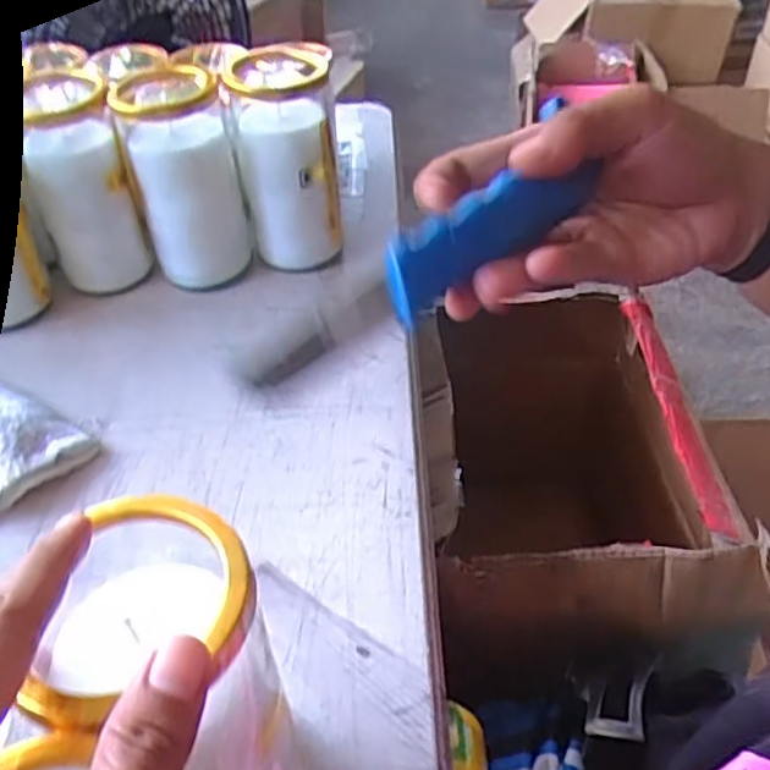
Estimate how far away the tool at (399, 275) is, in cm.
27.1
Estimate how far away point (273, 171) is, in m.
0.525
